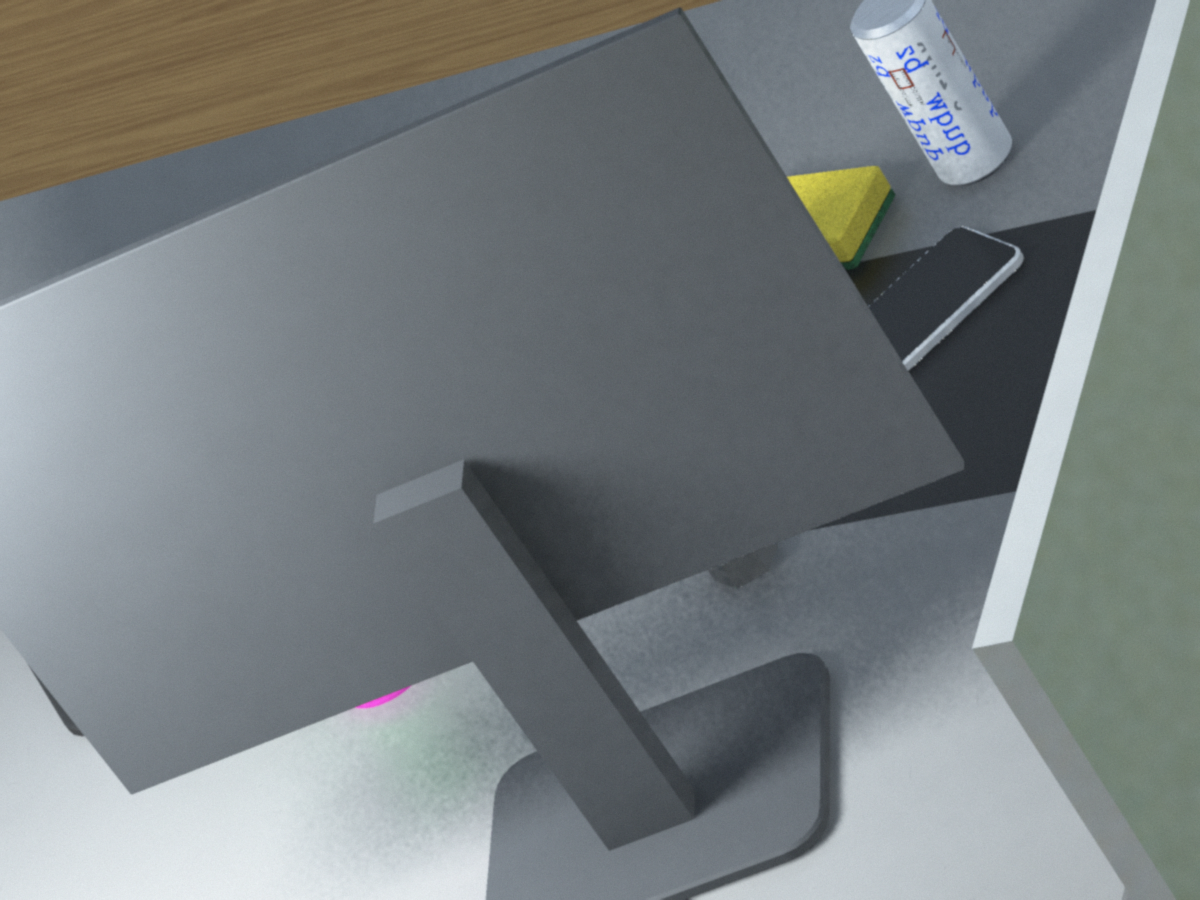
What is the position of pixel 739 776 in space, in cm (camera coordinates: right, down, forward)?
(8.0, 18.7, 286.4)

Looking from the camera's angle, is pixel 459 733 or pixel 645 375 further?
pixel 459 733

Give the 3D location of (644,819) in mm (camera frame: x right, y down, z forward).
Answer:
(25, 211, 2857)

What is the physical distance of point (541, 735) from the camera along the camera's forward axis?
2.821m

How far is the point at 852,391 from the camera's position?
2.696 metres

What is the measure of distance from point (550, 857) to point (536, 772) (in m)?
0.082

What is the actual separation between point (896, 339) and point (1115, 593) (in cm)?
82.9

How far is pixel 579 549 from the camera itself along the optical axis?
2.771 metres

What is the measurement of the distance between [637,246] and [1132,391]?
0.376 meters

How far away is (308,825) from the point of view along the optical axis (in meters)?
3.059

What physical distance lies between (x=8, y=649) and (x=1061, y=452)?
126.9 cm

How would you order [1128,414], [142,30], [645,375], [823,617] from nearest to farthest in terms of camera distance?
1. [1128,414]
2. [645,375]
3. [823,617]
4. [142,30]

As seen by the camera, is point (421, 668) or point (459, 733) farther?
point (459, 733)

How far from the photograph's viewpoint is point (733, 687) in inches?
115.33

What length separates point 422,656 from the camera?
9.263ft

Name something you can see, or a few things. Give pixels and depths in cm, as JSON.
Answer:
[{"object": "can", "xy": [933, 88], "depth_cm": 316.7}]

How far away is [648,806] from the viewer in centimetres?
285.1

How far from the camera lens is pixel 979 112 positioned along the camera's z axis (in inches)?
125.56
